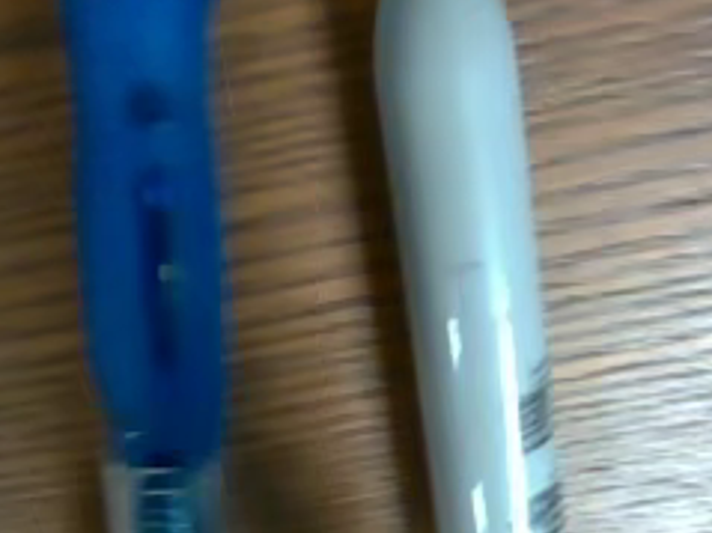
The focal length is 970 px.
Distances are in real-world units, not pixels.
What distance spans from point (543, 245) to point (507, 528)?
0.03 meters

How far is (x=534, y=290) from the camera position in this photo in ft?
0.29

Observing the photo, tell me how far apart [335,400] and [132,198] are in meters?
0.03

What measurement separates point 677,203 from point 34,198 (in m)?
0.06

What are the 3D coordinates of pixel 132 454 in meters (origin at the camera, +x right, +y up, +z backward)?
(-0.020, -0.017, -0.083)

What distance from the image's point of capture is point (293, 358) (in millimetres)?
92

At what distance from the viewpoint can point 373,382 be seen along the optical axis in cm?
9.4

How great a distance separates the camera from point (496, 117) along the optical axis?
0.08m

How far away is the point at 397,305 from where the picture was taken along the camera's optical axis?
92 mm

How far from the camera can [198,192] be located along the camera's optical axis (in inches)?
3.03

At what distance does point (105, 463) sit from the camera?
0.09 meters

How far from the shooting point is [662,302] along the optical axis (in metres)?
0.10

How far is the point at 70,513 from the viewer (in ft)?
0.31

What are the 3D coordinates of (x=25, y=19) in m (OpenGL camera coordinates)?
(-0.028, 0.021, -0.080)

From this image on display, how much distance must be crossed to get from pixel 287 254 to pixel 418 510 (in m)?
0.03

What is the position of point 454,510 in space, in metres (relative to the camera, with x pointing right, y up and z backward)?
(0.009, -0.023, -0.092)

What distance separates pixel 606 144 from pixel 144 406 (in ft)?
0.15
